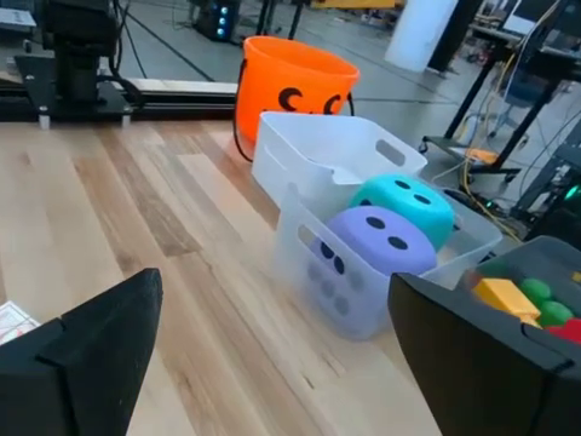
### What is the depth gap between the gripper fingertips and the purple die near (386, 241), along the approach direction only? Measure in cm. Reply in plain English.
Moving straight along its axis, the tool tip reaches the level of the purple die near (386, 241) after 19.7 centimeters.

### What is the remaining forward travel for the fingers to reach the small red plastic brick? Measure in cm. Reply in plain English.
For the fingertips to be even with the small red plastic brick, the arm must advance 17.6 centimeters.

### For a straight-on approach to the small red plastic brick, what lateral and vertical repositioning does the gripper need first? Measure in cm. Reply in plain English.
The planar move that aligns the end effector with the small red plastic brick is 27.2 centimeters to the right and 14.5 centimeters down.

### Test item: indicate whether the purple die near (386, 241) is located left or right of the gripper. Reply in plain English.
For alignment with the purple die near (386, 241), the direction of travel is right.

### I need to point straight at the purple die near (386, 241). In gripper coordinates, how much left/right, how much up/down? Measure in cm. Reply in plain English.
To line the gripper up with the purple die near (386, 241) in its own frame, it should move 10.7 centimeters to the right and 7.3 centimeters down.

